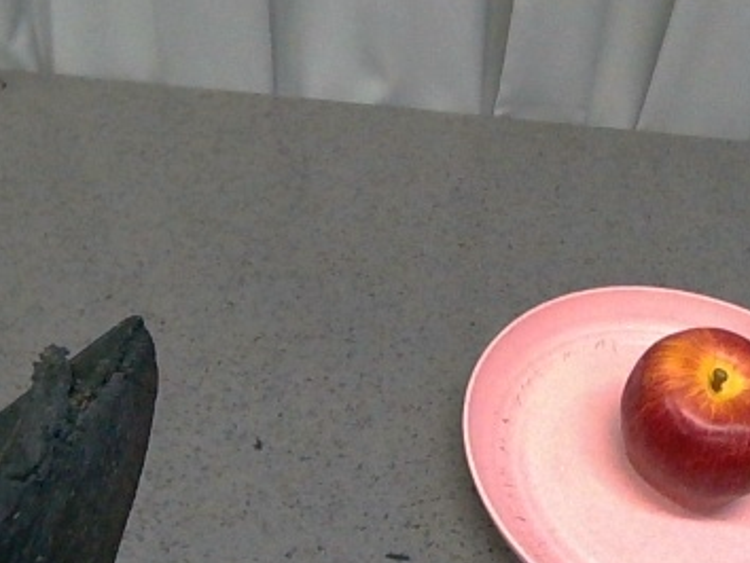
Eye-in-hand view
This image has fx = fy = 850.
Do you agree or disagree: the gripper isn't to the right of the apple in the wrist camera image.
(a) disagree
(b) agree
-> b
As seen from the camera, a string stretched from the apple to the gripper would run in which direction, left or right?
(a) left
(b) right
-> a
